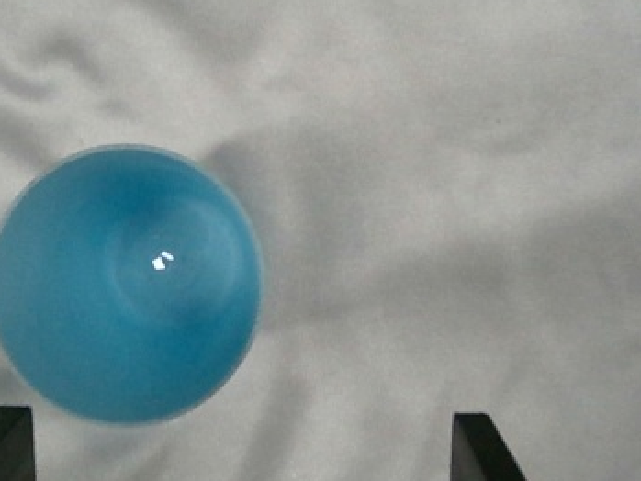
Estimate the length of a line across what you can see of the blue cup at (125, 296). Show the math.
Real size ≈ 8.0 cm
Edge pixels: (125, 147), (125, 423)
Size in the image = 423 − 147 = 276 px
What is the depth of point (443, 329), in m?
0.273
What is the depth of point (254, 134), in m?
0.277
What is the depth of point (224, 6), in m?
0.279
